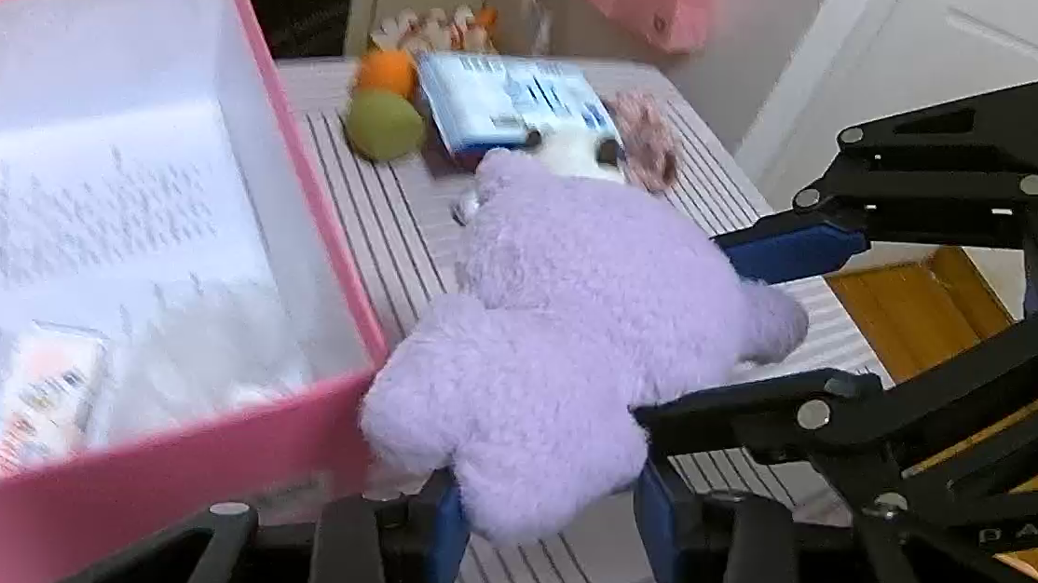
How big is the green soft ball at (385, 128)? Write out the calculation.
True span ≈ 4.2 cm
Opposite edges: (385, 90), (385, 160)
Apparent span = 160 - 90 = 70 px
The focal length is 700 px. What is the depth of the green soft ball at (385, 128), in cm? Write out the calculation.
Distance from the camera = focal length · true span / apparent span = 700 · 4.2 / 70 = 42.0 cm
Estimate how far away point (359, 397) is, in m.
0.197
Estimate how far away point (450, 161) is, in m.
0.426
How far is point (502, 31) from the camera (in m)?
1.310
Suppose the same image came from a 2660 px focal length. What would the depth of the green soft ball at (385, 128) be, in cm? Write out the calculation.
Distance from the camera = focal length · true span / apparent span = 2660 · 4.2 / 70 = 159.6 cm
